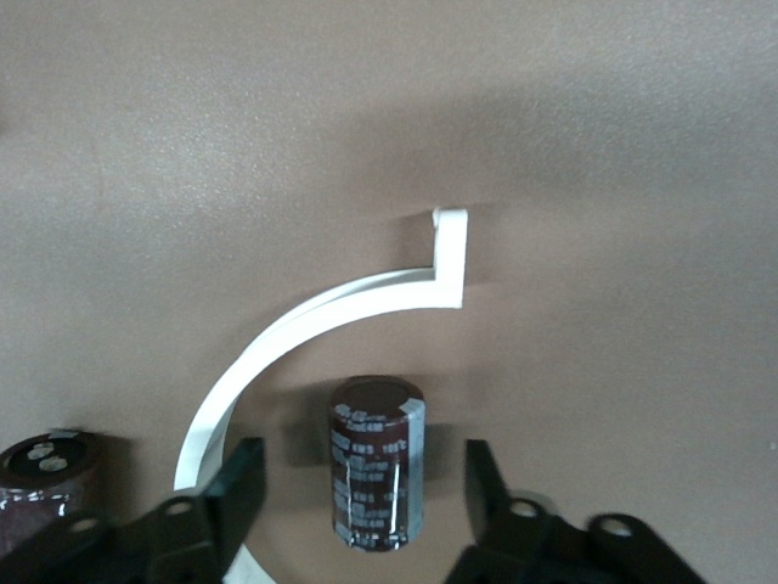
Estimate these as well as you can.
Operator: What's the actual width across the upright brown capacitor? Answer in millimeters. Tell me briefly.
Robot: Close to 27 millimetres.
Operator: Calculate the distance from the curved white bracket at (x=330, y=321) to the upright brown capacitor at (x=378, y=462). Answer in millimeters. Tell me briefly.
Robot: Approximately 42 millimetres.
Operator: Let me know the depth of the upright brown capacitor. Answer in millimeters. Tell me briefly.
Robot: About 132 millimetres from the camera.
